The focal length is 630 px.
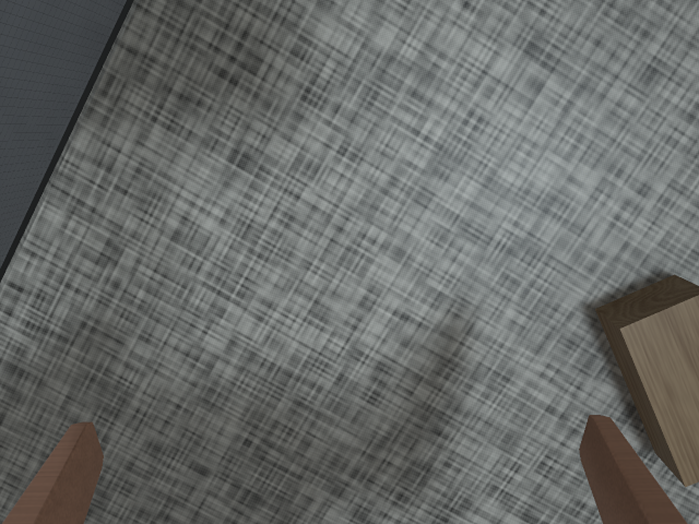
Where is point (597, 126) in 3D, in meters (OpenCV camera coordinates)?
(0.067, -0.037, 0.171)

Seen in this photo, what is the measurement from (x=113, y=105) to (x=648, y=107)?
5.68 inches

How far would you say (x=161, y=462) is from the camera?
0.639 feet

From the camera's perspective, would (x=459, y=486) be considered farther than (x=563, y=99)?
Yes

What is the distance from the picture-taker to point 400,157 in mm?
174

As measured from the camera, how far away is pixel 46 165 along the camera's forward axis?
0.982 m

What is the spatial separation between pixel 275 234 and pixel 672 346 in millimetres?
109

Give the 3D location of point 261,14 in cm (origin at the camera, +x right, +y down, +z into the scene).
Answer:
(-2.3, -6.5, 16.7)

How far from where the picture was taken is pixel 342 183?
0.176 metres

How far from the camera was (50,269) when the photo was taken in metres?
0.183

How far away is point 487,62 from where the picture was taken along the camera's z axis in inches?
6.61

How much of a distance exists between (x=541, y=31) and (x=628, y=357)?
0.089 m

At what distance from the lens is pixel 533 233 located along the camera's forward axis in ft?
0.581

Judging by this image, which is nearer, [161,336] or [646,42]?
[646,42]

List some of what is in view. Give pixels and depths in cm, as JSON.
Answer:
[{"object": "block", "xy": [661, 366], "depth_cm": 16.5}]

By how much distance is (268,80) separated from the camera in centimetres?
17.0
